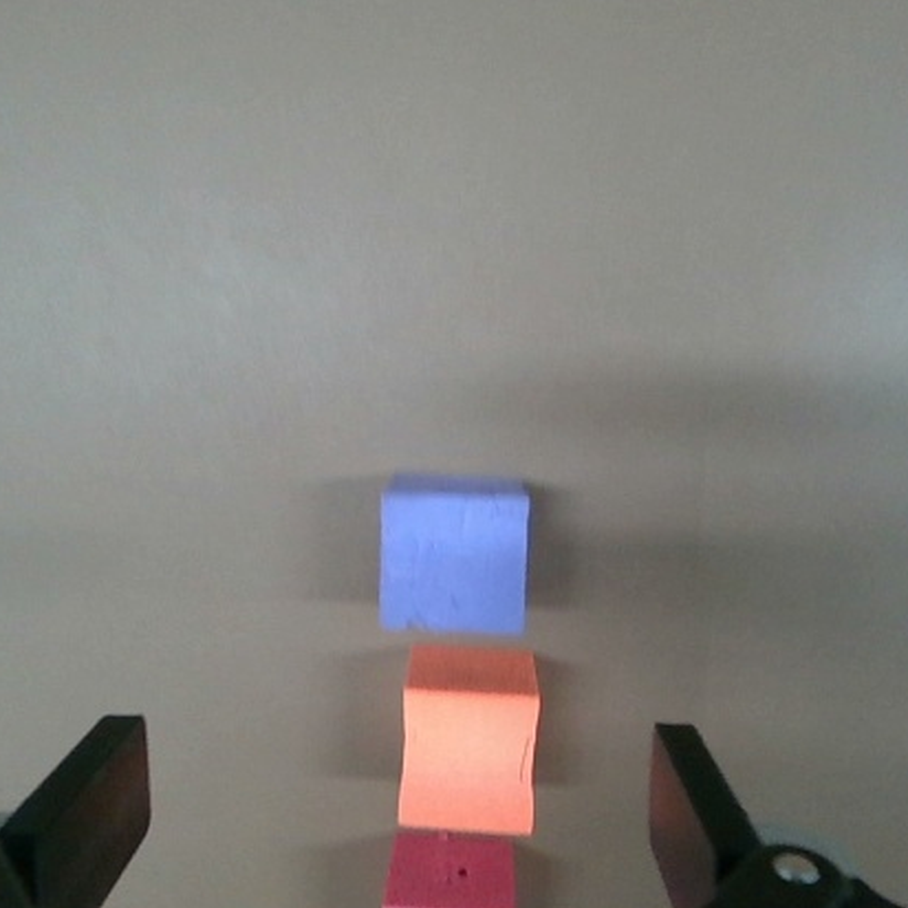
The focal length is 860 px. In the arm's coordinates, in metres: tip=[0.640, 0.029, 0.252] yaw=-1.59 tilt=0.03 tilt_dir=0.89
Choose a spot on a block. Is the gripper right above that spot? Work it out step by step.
Block: at (450, 527)
Where the gripper would land: (443, 564)
Gap right in the image ≈ 0.003 m
Gap up in the image ≈ 0.016 m
Image right, in the arm's axes = (cos(yaw), sin(yaw)) = (cos(-1.59), sin(-1.59)) = (-0.019, -1.000)
Image up, in the arm's axes = (-sin(yaw), cos(yaw)) = (1.000, -0.019)
Move = gap right · image right + gap up · image up = 0.003 · (-0.019, -1.000) + 0.016 · (1.000, -0.019) = (0.016, -0.003) m
Goal = tip + move = (0.640, 0.029) + (0.016, -0.003) = (0.656, 0.026) m
Length of the move = √(0.016² + (-0.003)²) = 0.016 m
Lined up (within 0.02 m)? 0.016 < 0.02, so yes
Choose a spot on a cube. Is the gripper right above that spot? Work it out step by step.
Cube: at (450, 895)
Where the gripper would land: (443, 564)
Gap right in the image ≈ -0.001 m
Gap up in the image ≈ -0.160 m
Image right, in the arm's axes = (cos(yaw), sin(yaw)) = (cos(-1.59), sin(-1.59)) = (-0.019, -1.000)
Image up, in the arm's axes = (-sin(yaw), cos(yaw)) = (1.000, -0.019)
Move = gap right · image right + gap up · image up = -0.001 · (-0.019, -1.000) + (-0.160) · (1.000, -0.019) = (-0.160, 0.004) m
Goal = tip + move = (0.640, 0.029) + (-0.160, 0.004) = (0.480, 0.033) m
Length of the move = √((-0.160)² + 0.004²) = 0.160 m
Lined up (within 0.02 m)? 0.160 ≥ 0.02, so no
